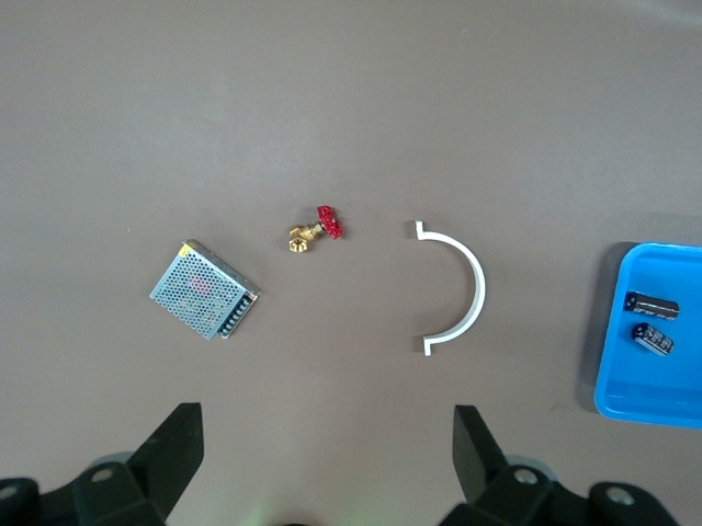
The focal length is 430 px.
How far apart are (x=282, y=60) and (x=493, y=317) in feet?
1.57

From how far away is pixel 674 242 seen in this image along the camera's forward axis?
60.6 centimetres

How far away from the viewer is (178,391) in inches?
26.78

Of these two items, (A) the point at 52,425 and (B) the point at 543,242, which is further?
(A) the point at 52,425

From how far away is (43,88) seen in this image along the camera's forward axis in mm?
612

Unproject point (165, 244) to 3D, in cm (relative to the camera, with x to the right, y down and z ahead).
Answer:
(-28.7, -3.5, 64.2)

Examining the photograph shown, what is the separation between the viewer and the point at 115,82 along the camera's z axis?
60.6 centimetres

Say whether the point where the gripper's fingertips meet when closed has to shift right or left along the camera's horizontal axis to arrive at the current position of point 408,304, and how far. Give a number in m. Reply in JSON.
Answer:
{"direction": "right", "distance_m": 0.091}

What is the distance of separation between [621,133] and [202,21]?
1.980ft

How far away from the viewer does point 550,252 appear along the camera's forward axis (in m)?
0.62

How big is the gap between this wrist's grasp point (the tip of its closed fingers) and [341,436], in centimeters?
55.7

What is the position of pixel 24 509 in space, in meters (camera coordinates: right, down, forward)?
(-0.073, 0.054, 0.094)

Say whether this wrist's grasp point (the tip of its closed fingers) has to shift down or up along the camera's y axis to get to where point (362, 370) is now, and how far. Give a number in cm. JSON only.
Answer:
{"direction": "down", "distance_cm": 9.8}

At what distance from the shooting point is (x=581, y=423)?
65.7cm

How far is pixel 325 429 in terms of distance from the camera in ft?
2.23

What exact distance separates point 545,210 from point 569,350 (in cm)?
21.5

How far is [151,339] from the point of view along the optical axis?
66.8 cm

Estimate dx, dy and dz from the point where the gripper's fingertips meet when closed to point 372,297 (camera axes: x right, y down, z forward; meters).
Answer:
(0.037, -0.017, 0.476)

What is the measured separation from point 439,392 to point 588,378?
8.95 inches

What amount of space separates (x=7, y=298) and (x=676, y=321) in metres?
1.02

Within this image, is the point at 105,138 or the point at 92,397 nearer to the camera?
the point at 105,138

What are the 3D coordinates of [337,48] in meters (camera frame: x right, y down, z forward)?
(-0.024, -0.303, 0.585)

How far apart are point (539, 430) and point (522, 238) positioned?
305 millimetres

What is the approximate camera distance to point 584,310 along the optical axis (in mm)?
628

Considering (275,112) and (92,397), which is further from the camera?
(92,397)
